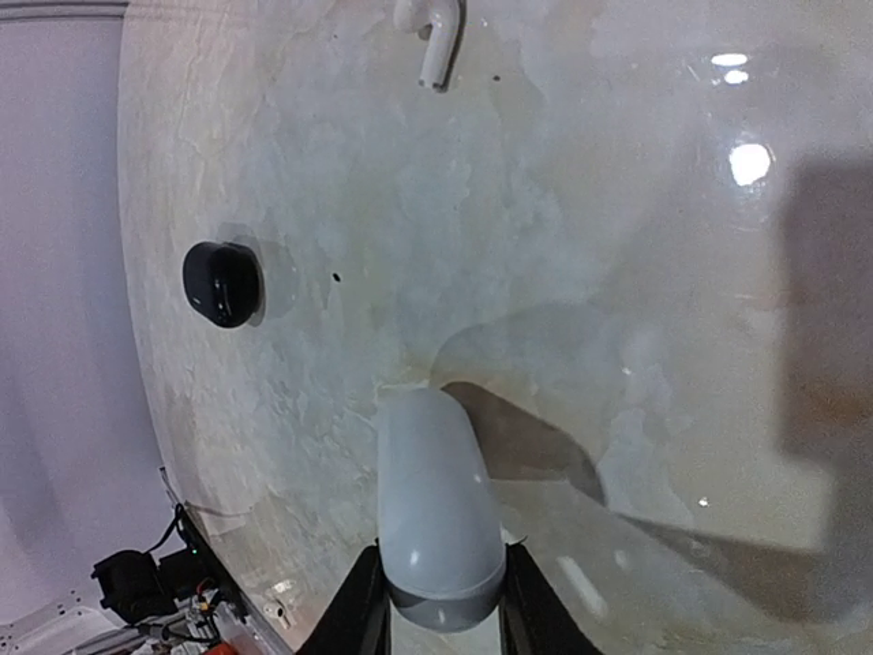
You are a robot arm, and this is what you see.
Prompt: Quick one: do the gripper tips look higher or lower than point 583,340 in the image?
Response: Lower.

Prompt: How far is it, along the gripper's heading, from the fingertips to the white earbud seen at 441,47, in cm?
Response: Approximately 7 centimeters.

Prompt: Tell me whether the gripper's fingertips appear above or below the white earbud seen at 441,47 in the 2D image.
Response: Below.

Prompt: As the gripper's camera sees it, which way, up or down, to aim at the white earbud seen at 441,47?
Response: Up.

